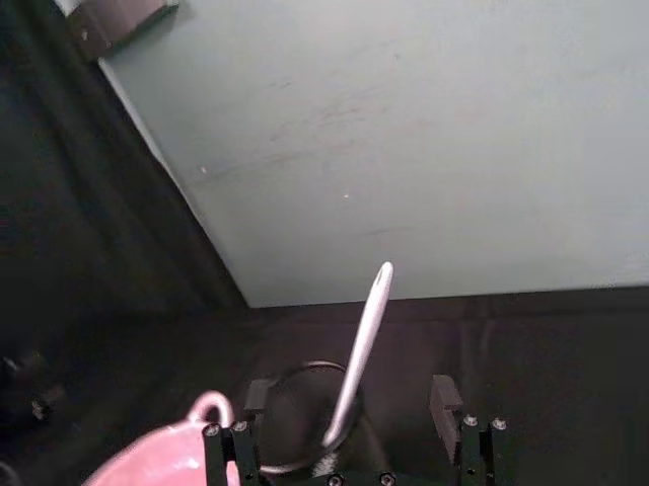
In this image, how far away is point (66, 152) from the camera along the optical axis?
832 mm

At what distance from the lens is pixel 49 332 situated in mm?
844

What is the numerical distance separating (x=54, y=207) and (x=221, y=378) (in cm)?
60.2

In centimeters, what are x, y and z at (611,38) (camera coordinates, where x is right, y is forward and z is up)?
(37.2, 51.1, 26.5)

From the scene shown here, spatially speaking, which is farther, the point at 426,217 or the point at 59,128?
the point at 59,128

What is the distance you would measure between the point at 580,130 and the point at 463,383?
0.44 meters

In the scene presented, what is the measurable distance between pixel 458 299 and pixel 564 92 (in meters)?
0.35

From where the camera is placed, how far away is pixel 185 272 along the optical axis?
99.5cm

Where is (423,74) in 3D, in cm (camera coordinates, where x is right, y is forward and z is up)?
(15.6, 62.1, 26.5)

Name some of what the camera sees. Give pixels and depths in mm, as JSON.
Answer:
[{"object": "spoon", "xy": [360, 354], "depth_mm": 241}]

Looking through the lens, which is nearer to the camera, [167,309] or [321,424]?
[321,424]

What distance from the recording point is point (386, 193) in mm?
758

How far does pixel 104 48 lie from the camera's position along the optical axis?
0.79m

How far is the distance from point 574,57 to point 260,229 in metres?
0.67

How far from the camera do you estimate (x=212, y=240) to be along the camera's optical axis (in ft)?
3.35

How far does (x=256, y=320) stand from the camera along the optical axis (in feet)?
1.90

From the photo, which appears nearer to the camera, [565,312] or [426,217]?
[565,312]

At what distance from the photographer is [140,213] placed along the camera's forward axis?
92.7 cm
